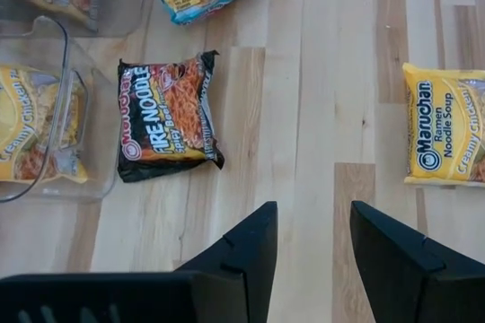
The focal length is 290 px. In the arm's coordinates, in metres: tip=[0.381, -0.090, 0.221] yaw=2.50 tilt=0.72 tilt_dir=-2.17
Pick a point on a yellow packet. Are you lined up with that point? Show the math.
Yellow packet: pixel (27, 86)
Where the gripper would land if lowered vertically: (303, 256)
Offset right in the image ≈ -0.288 m
Offset up in the image ≈ 0.165 m
Image right, in the arm's axes = (cos(yaw), sin(yaw)) = (cos(2.50), sin(2.50)) = (-0.801, 0.598)
Image up, in the arm's axes = (-sin(yaw), cos(yaw)) = (-0.598, -0.801)
Move = offset right × image right + offset up × image up = -0.288 × (-0.801, 0.598) + 0.165 × (-0.598, -0.801) = (0.132, -0.304) m
New position = tip + move = (0.381, -0.090) + (0.132, -0.304) = (0.513, -0.394) m
Length of the move = √(0.132² + (-0.304)²) = 0.331 m
Lined up (within 0.02 m)? 0.331 ≥ 0.02, so no
